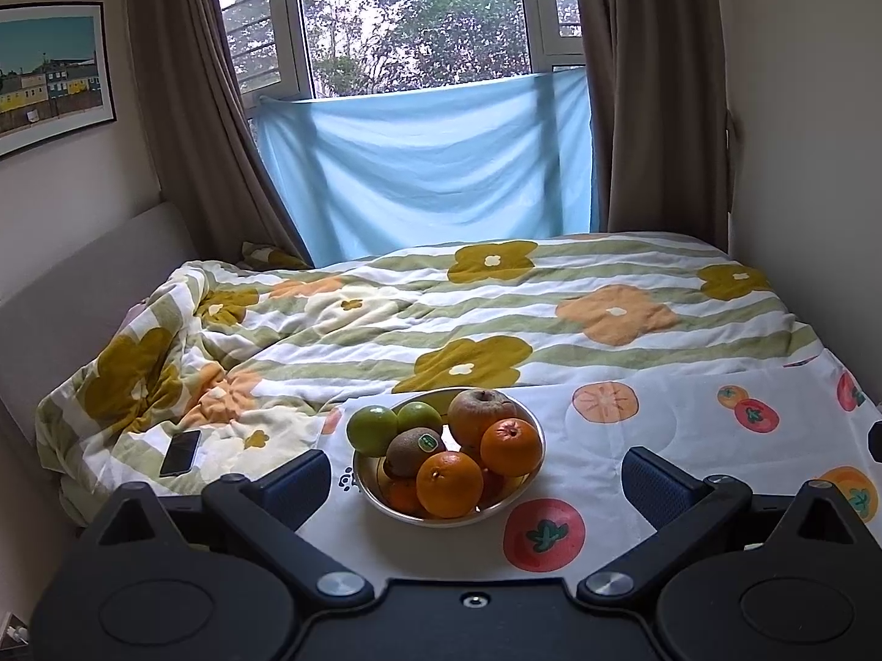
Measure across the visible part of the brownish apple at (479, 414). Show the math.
Physical size ≈ 6.8 cm
Endpoints: (454, 439), (501, 394)
Size in pixels = sqrt((501 - 454)^2 + (439 - 394)^2) = 65 px
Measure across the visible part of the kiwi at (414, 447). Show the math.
Physical size ≈ 6.2 cm
Endpoints: (388, 472), (434, 430)
Size in pixels = sqrt((434 - 388)^2 + (472 - 430)^2) = 62 px
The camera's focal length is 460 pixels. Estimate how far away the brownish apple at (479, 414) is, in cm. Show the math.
Distance = focal length * physical size / size in pixels = 460 * 6.8 / 65 = 48.1 cm
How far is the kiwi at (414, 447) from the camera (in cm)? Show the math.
Distance = focal length * physical size / size in pixels = 460 * 6.2 / 62 = 46.0 cm
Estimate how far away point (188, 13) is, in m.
1.080
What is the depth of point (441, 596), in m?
0.061
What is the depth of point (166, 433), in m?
0.837
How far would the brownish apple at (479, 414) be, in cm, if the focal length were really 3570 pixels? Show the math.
Distance = focal length * physical size / size in pixels = 3570 * 6.8 / 65 = 373.5 cm
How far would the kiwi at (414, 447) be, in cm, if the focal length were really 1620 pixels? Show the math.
Distance = focal length * physical size / size in pixels = 1620 * 6.2 / 62 = 162.0 cm
